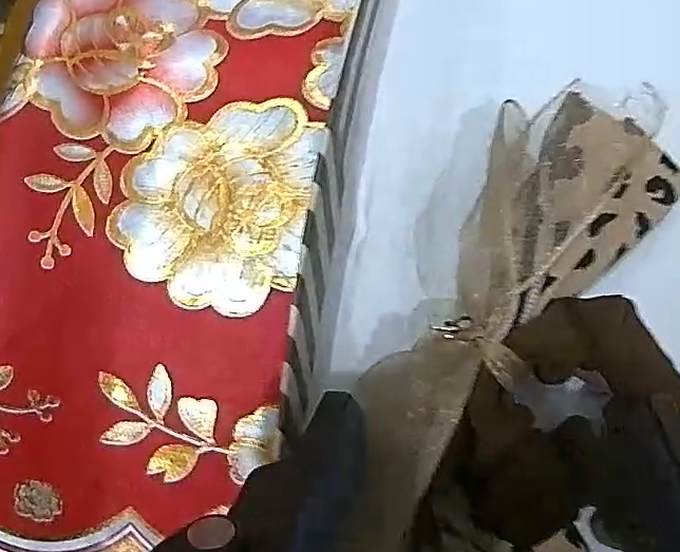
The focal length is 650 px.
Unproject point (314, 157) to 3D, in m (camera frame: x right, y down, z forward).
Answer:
(-0.007, -0.031, 0.169)

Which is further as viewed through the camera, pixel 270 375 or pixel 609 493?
pixel 270 375

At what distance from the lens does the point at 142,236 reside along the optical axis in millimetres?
164

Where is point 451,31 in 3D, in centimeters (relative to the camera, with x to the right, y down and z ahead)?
(2.9, -6.9, 17.2)

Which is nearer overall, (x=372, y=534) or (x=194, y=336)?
(x=372, y=534)

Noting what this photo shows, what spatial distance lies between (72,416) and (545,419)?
11.5 centimetres

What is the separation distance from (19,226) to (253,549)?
0.374ft

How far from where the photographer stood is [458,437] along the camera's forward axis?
12.2 cm

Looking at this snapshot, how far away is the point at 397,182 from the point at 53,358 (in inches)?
3.91

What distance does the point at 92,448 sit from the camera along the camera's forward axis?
153 mm

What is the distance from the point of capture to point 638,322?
13.3 centimetres

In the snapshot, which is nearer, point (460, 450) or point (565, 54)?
point (460, 450)

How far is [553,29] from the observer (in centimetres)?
17.2

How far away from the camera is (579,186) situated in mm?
131

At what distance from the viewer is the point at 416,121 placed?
16.7 cm

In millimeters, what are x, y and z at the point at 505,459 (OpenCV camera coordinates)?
(32, 37, 123)

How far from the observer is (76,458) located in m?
0.151

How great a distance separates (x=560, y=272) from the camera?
130 mm

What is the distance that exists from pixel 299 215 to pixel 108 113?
6.1cm

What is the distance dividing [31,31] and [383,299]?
0.416ft

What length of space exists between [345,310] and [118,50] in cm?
9.8
